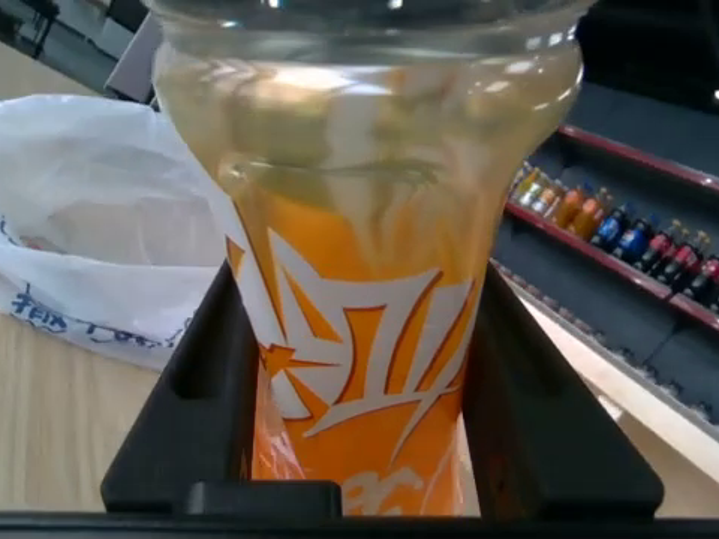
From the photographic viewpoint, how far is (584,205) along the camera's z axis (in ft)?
8.002

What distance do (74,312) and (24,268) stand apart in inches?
1.59

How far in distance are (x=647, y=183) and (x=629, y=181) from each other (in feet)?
0.281

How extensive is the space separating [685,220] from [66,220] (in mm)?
2519

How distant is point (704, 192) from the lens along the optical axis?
2.226 meters

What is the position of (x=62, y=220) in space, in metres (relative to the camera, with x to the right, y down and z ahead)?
(-0.263, -0.043, 0.410)

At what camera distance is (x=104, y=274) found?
0.979 feet

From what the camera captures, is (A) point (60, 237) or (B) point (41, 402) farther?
(A) point (60, 237)

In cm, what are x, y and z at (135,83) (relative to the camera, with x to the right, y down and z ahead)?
(-58.0, -48.5, 121.9)

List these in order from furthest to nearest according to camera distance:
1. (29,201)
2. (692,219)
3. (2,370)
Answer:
1. (692,219)
2. (29,201)
3. (2,370)

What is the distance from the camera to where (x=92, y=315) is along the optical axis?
31.0 cm

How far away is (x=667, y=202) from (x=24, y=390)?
104.55 inches

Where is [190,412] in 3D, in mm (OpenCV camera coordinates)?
(-26, 22, 73)

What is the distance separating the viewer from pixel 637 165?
8.011 ft

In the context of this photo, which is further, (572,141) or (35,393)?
(572,141)

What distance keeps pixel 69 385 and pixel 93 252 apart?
0.539 ft

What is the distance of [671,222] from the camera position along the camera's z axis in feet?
7.528

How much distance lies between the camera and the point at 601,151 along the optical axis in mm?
2562

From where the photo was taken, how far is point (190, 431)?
70mm

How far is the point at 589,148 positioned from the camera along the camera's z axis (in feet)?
8.600

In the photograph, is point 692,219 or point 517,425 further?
point 692,219

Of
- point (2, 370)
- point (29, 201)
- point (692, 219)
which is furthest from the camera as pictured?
point (692, 219)
